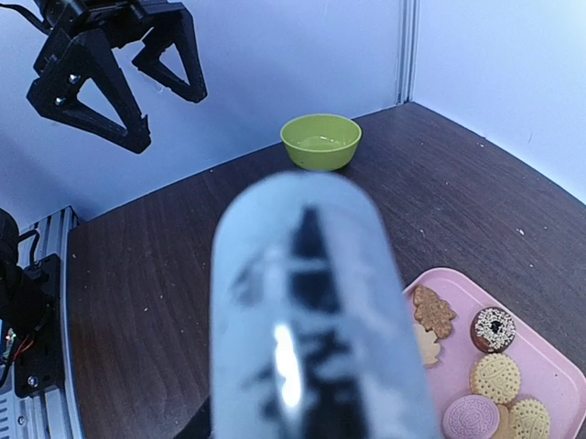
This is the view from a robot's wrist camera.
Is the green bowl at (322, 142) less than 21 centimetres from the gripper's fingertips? no
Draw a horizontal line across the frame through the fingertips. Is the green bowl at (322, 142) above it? yes
